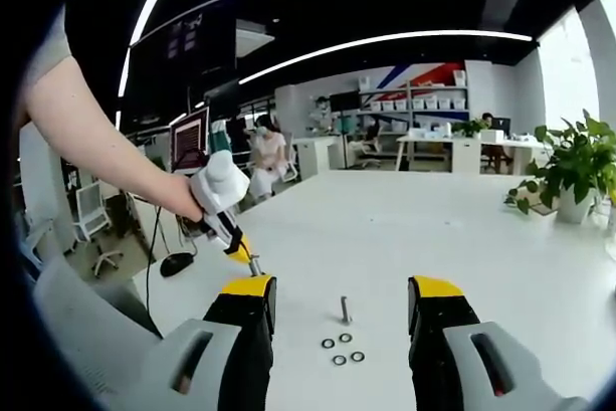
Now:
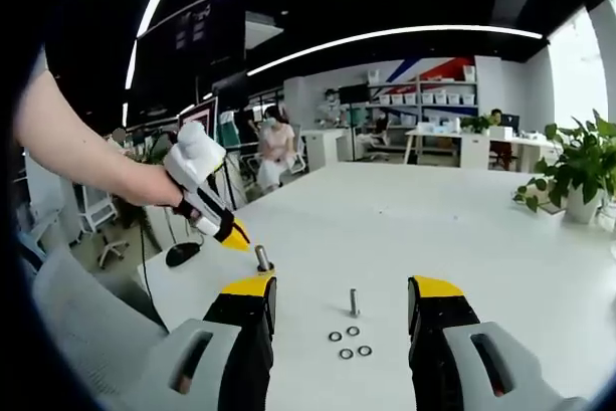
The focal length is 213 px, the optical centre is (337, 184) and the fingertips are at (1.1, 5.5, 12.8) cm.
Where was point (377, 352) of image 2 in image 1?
[370, 358]
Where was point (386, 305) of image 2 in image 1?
[378, 312]
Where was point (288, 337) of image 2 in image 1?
[285, 344]
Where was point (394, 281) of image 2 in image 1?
[386, 288]
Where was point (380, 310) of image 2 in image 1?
[372, 316]
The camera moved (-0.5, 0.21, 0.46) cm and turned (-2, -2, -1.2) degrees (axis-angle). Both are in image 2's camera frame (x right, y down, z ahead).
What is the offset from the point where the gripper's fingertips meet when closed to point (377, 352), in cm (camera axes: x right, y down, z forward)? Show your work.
In image 1: (370, 358)
Lens distortion: too large to triangulate
Depth ≈ 21.3 cm
Right of the camera ≈ 5.3 cm
Down from the camera ≈ 22.4 cm
From the fingertips = (right, down, depth) - fingertips = (5.3, 22.4, 21.3) - (1.1, 5.5, 12.8) = (4.2, 16.9, 8.5) cm
If I closed now, would that point be between the fingertips? no
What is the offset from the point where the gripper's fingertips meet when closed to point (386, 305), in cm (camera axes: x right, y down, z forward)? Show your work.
In image 1: (378, 312)
Lens distortion: too large to triangulate
Depth ≈ 29.3 cm
Right of the camera ≈ 7.8 cm
Down from the camera ≈ 19.4 cm
From the fingertips = (right, down, depth) - fingertips = (7.8, 19.4, 29.3) - (1.1, 5.5, 12.8) = (6.7, 13.9, 16.5) cm
If I closed now, would that point be between the fingertips? no
